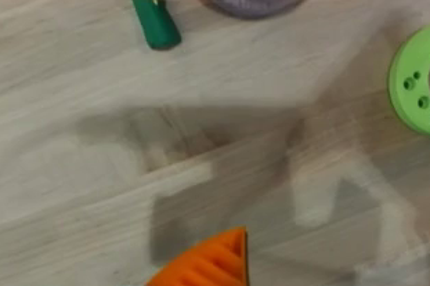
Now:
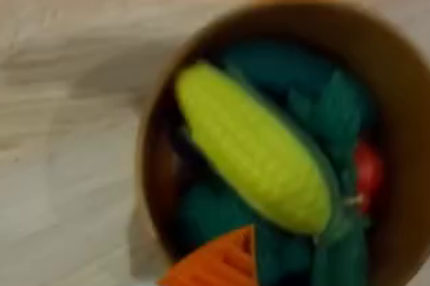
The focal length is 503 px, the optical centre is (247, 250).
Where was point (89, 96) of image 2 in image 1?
out of view
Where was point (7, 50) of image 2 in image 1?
out of view
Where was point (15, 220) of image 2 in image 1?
out of view
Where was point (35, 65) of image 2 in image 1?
out of view
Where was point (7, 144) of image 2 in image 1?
out of view
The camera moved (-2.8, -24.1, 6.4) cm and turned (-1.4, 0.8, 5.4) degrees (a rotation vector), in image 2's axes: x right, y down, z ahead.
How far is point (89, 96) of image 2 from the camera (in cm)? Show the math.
In image 1: out of view, so can't triangulate
Depth ~ 29.8 cm
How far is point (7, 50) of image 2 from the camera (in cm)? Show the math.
In image 1: out of view, so can't triangulate
Depth ~ 28.7 cm
